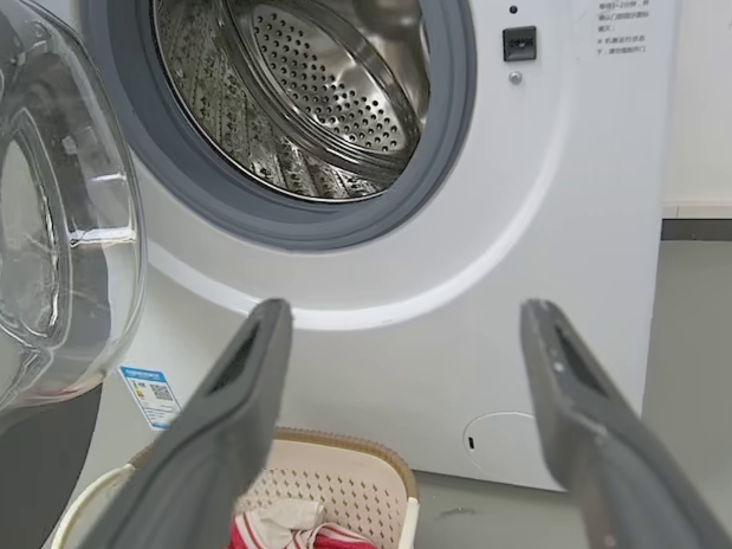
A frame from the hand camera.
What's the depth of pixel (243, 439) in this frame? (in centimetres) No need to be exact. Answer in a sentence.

Pixel (243, 439) is at a depth of 9 centimetres.

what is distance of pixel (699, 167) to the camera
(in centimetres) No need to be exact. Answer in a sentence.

Pixel (699, 167) has a depth from the camera of 93 centimetres.

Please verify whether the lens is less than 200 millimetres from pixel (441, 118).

no

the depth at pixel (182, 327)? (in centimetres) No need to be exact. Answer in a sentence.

Pixel (182, 327) lies at roughly 65 centimetres from the camera.

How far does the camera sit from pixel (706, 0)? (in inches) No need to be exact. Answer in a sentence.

Measured from the camera, pixel (706, 0) is 32 inches away.

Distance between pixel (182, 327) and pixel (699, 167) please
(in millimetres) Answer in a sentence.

The actual distance between pixel (182, 327) and pixel (699, 167) is close to 835 millimetres.

